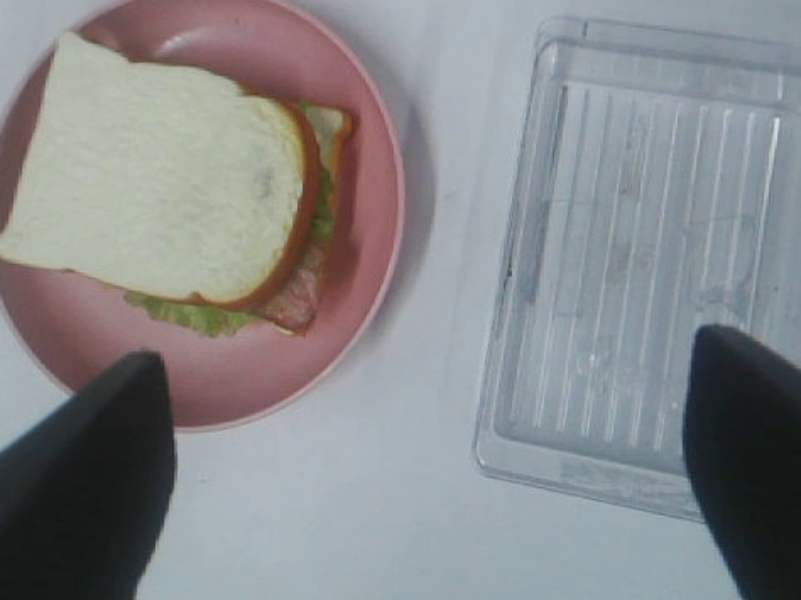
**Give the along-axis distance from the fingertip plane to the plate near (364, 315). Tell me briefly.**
Looking down the gripper's axis, the fingertips are behind the plate near (364, 315) by 9.3 in.

